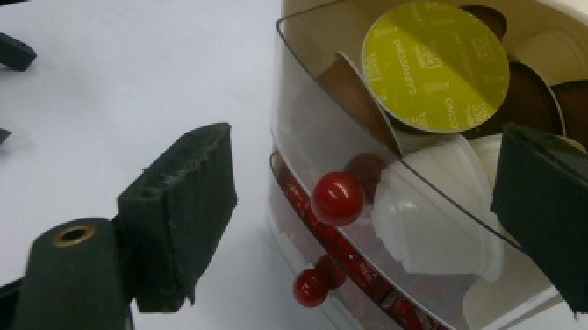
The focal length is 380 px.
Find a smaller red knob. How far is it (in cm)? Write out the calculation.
Pixel: (309, 286)
Edges: (311, 269), (311, 306)
Size in pixels = 306 - 269 = 37 px
True size ≈ 1.6 cm
Depth = focal length · true size / size in pixels = 380 · 1.6 / 37 = 16.4 cm
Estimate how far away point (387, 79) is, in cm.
14.4
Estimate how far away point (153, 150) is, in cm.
28.6
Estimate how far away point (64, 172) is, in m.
0.262
